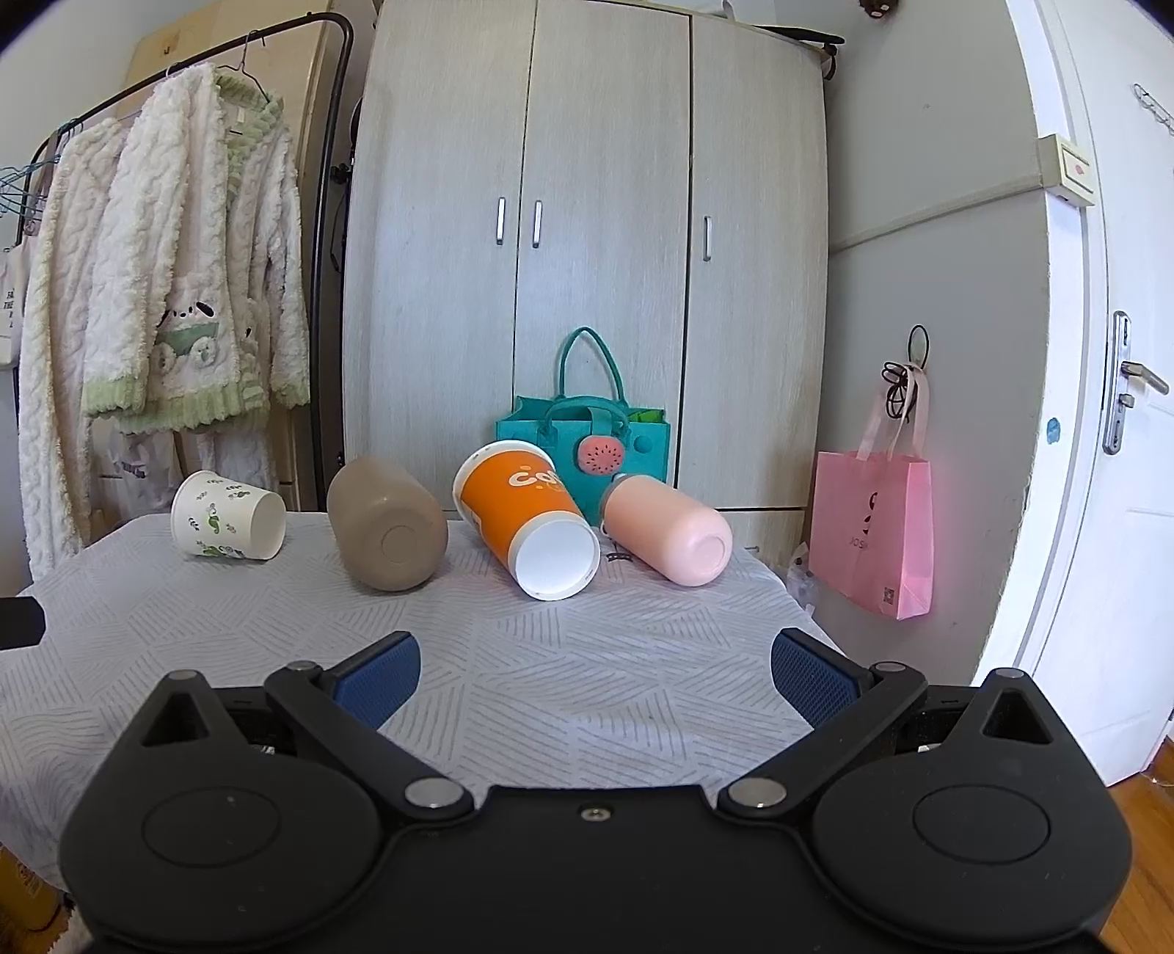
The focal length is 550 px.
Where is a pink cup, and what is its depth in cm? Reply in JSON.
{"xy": [682, 538], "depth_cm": 37.3}
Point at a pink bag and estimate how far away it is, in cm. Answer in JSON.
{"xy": [874, 508], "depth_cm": 88.4}
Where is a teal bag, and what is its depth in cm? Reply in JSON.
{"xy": [593, 439], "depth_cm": 89.9}
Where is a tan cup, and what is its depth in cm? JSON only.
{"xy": [389, 528], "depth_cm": 32.8}
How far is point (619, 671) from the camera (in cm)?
28.3
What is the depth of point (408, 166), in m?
0.90
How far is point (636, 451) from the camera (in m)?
0.93
